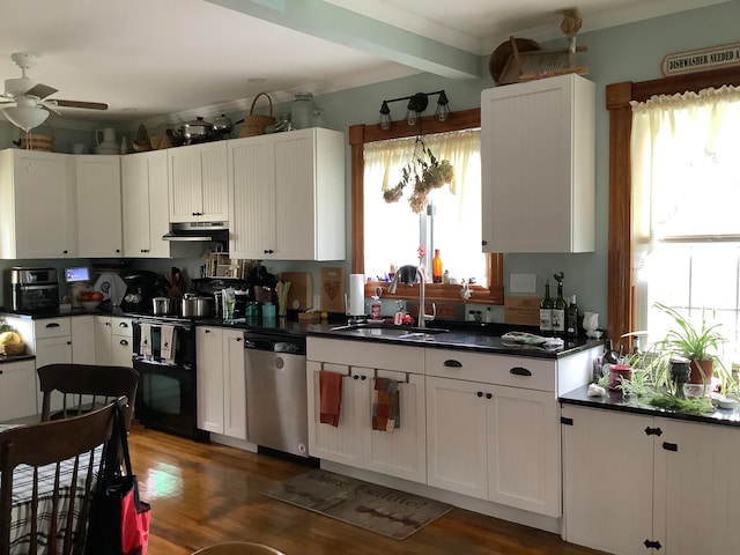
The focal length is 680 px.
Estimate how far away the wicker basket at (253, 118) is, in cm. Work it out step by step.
Opposite edges: (267, 92), (245, 137)
Actual span ≈ 37.5 cm
Apparent span = √((267 - 245)² + (137 - 92)²) = 50 px
Depth = focal length × actual span / apparent span = 680 × 37.5 / 50 = 510.0 cm
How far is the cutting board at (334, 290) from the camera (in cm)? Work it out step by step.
Opposite edges: (333, 267), (333, 313)
Actual span ≈ 34.6 cm
Apparent span = 313 - 267 = 46 px
Depth = focal length × actual span / apparent span = 680 × 34.6 / 46 = 511.5 cm
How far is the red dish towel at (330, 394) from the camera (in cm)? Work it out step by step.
Opposite edges: (330, 371), (330, 425)
Actual span ≈ 33.4 cm
Apparent span = 425 - 371 = 54 px
Depth = focal length × actual span / apparent span = 680 × 33.4 / 54 = 420.6 cm
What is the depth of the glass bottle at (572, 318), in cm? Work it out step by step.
Opposite edges: (572, 294), (572, 341)
Actual span ≈ 26.5 cm
Apparent span = 341 - 294 = 47 px
Depth = focal length × actual span / apparent span = 680 × 26.5 / 47 = 383.4 cm
